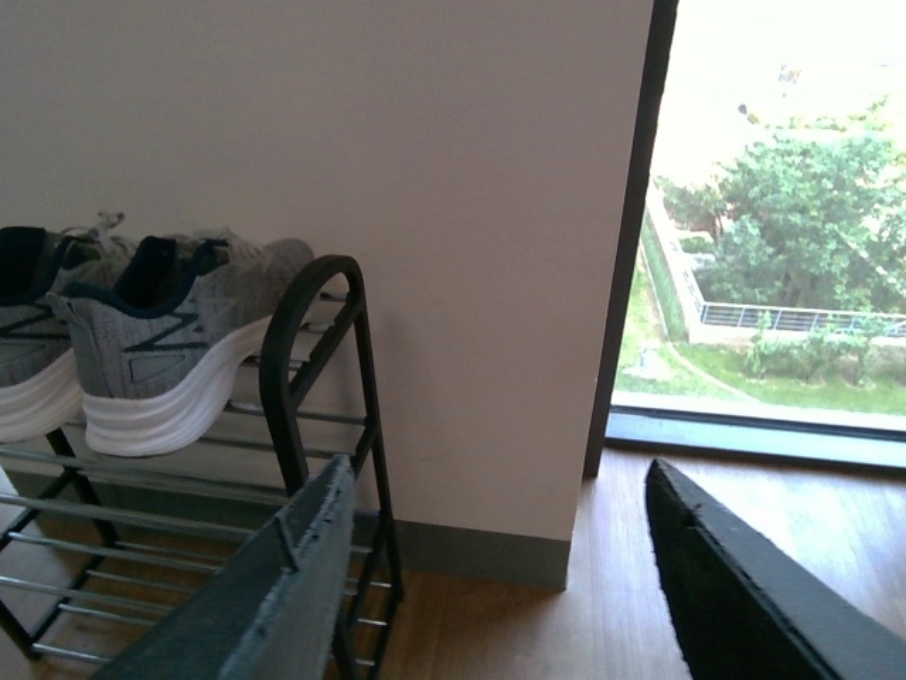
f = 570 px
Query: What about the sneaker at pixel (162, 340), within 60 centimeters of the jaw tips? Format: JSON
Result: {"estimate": true}
